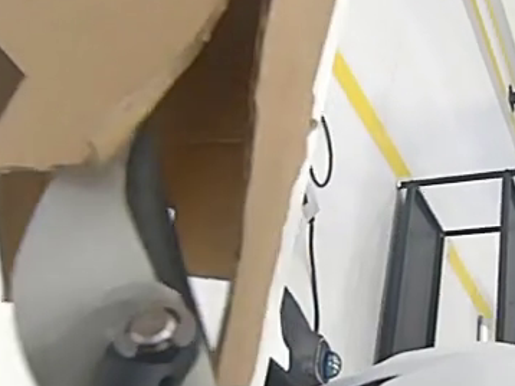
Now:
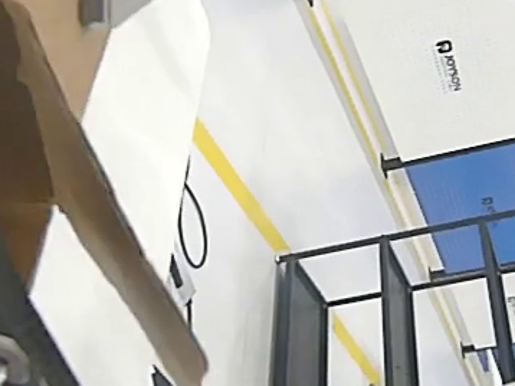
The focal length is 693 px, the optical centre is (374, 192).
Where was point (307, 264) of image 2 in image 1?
[427, 192]
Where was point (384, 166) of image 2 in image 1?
[512, 98]
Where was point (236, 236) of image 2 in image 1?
[360, 159]
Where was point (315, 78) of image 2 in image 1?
[448, 4]
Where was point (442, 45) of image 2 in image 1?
out of view
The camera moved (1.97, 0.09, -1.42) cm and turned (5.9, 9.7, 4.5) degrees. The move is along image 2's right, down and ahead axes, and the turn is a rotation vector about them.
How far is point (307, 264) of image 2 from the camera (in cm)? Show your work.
Same point in image 1: (427, 192)
Lens distortion: small
Without the rotation = (427, 192) rotated by (-5.9, -9.7, -4.5) degrees = (312, 264)
Disparity in x = 312 − 307 = 5 px, too small to triangulate
Depth by eye ≈ 261.4 cm
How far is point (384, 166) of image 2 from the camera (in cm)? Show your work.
Same point in image 1: (512, 98)
Lens distortion: small
Without the rotation = (512, 98) rotated by (-5.9, -9.7, -4.5) degrees = (387, 165)
Disparity in x = 387 − 384 = 3 px, too small to triangulate
Depth by eye ≈ 428.9 cm
